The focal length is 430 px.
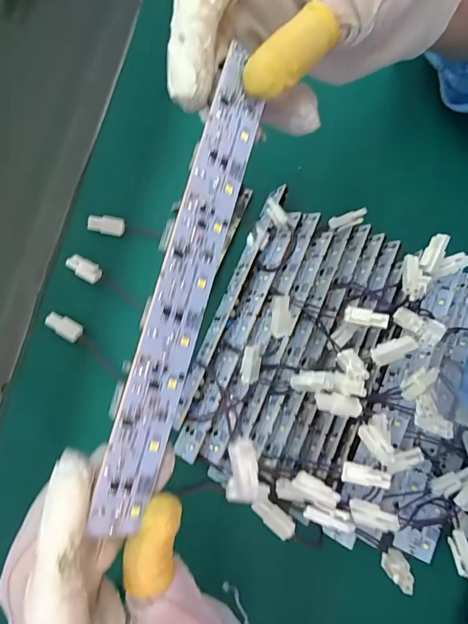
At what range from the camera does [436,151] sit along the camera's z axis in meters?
0.373

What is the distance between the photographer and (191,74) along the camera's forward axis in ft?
0.528

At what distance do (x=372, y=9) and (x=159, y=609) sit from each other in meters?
0.239

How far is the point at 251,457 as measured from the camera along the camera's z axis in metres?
0.192

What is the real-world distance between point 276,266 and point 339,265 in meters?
0.047

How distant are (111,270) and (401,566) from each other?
25.7 centimetres

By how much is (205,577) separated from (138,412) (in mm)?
258

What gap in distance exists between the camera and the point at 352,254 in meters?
0.319

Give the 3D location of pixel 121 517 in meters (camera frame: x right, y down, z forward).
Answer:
(-0.041, 0.074, 0.152)

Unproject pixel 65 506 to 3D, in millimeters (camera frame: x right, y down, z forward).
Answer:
(-56, 64, 137)

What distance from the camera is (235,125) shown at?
0.174 m

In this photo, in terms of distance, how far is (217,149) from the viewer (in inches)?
6.63

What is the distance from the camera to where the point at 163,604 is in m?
0.154

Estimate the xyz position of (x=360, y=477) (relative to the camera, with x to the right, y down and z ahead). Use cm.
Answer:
(6.9, 9.2, 24.1)

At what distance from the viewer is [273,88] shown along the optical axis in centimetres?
17.0

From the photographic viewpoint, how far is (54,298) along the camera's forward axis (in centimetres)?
30.4

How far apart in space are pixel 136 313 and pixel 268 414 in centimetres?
11.9

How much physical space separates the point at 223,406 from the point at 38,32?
0.394 m
